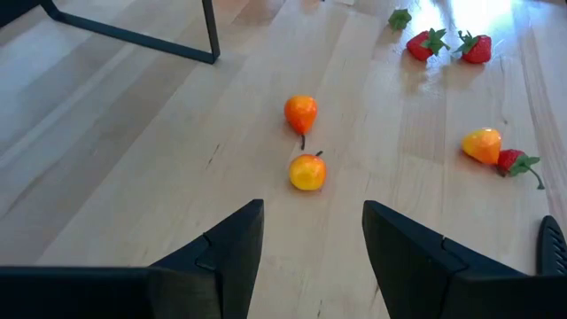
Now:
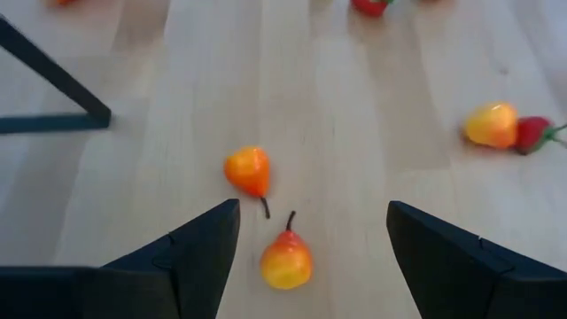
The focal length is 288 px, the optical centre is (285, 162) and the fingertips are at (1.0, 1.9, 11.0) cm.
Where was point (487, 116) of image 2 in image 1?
[479, 134]
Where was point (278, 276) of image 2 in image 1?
[299, 173]
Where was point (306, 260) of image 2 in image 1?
[323, 170]
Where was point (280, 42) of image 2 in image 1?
[348, 54]
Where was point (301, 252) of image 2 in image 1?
[321, 164]
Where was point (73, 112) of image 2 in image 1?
[193, 48]
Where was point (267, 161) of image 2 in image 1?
[316, 111]
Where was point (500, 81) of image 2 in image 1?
[501, 127]
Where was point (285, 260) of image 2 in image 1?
[308, 164]
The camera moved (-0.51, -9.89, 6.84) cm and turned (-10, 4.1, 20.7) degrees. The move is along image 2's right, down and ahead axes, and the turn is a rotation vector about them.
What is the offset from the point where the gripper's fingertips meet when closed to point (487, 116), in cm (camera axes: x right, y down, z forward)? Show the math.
In image 1: (479, 134)
Lens distortion: small
Without the rotation = (479, 134) rotated by (10, -4.1, -20.7) degrees = (429, 20)
Disparity in y = 20 - 116 = -96 px
Pixels from centre = 20 - 162 = -142 px
Depth = (focal length × move down - pixels from centre × move ahead) / disparity = (288 × (-9.89) - (-142) × 6.84) / (-96) = (-2848.32 - (-971.28)) / (-96) = -1877.04 / (-96) = 19.6 cm
Right of the camera ≈ 13.9 cm
Down from the camera ≈ -3.2 cm
Offset = (right, down, depth) - fingertips = (13.9, -3.2, 19.6) - (1.0, 1.9, 11.0) = (12.9, -5.1, 8.6) cm
Would closing now pinch that exact spot? no
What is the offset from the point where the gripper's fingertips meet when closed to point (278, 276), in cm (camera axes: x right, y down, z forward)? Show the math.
In image 1: (299, 173)
Lens distortion: small
Without the rotation = (299, 173) rotated by (10, -4.1, -20.7) degrees = (273, 122)
Disparity in y = 122 - 276 = -154 px
Pixels from centre = 122 - 162 = -40 px
Depth = (focal length × move down - pixels from centre × move ahead) / disparity = (288 × (-9.89) - (-40) × 6.84) / (-154) = (-2848.32 - (-273.6)) / (-154) = -2574.72 / (-154) = 16.7 cm
Right of the camera = (x - centre x) × depth / focal length = (278 - 285) × 16.7 / 288 = -0.4 cm
Down from the camera = (y - centre y) × depth / focal length = (276 - 162) × 16.7 / 288 = 6.6 cm
Offset = (right, down, depth) - fingertips = (-0.4, 6.6, 16.7) - (1.0, 1.9, 11.0) = (-1.4, 4.7, 5.7) cm
Would closing now pinch that exact spot? no
